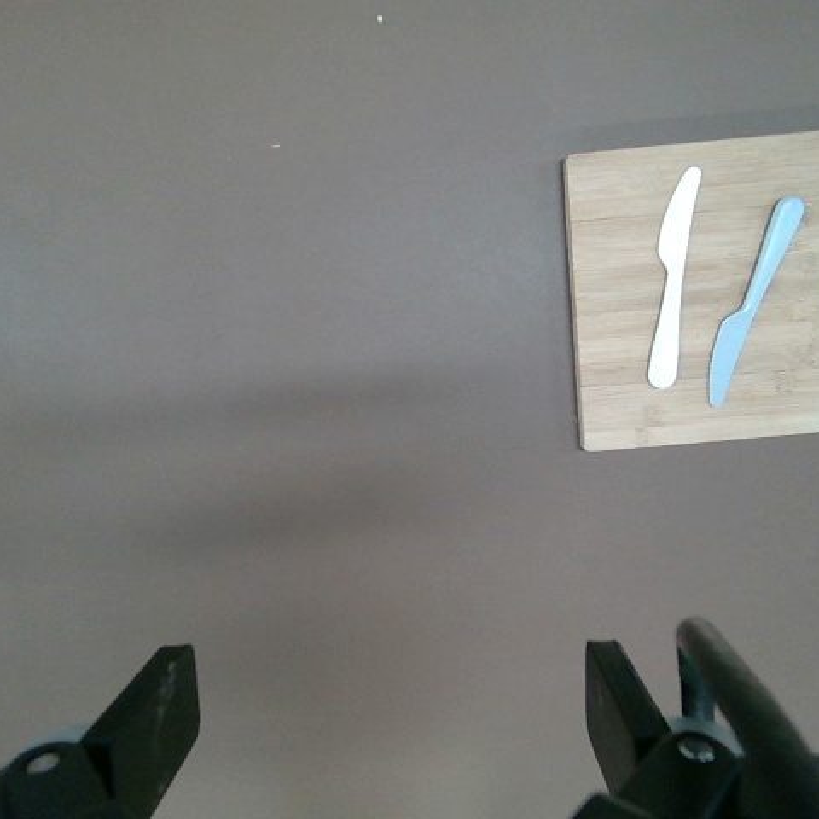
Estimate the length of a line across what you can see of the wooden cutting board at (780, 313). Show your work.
True size ~ 23.6 cm
Opposite edges: (766, 138), (791, 434)
Size in pixels = sqrt((791 - 766)**2 + (434 - 138)**2) = 297 px
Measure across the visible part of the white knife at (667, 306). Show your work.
True size ~ 17.0 cm
Opposite edges: (657, 388), (684, 171)
Size in pixels = sqrt((684 - 657)**2 + (388 - 171)**2) = 219 px
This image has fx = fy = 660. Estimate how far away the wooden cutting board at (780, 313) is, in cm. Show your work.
Distance = focal length * true size / size in pixels = 660 * 23.6 / 297 = 52.4 cm
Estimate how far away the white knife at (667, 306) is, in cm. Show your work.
Distance = focal length * true size / size in pixels = 660 * 17.0 / 219 = 51.2 cm
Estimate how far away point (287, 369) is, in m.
0.551
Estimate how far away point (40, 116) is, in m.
0.524
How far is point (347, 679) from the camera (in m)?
0.589
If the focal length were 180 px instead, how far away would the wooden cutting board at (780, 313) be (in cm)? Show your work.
Distance = focal length * true size / size in pixels = 180 * 23.6 / 297 = 14.3 cm
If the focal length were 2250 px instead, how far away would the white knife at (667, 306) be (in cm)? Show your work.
Distance = focal length * true size / size in pixels = 2250 * 17.0 / 219 = 174.7 cm
